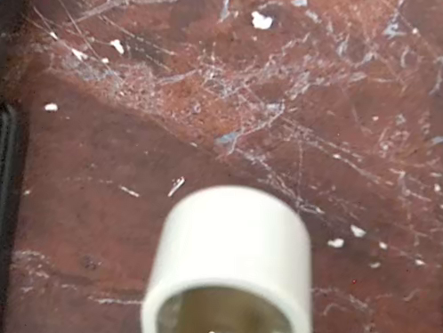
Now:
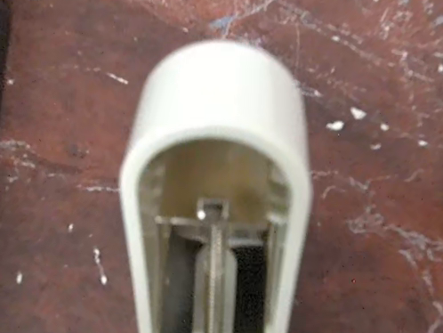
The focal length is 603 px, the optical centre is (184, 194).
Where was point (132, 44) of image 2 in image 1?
[143, 158]
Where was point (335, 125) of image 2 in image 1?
[336, 243]
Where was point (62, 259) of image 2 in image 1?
out of view
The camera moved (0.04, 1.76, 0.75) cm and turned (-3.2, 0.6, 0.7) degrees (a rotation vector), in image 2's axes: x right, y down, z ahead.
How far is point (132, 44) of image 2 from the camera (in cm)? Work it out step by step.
In image 1: (143, 158)
Lens distortion: small, but non-square pixels can throw off triangulation
Depth ≈ 15.3 cm
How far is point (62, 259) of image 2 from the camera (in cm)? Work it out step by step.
In image 1: out of view, so can't triangulate
Depth ≈ 13.7 cm
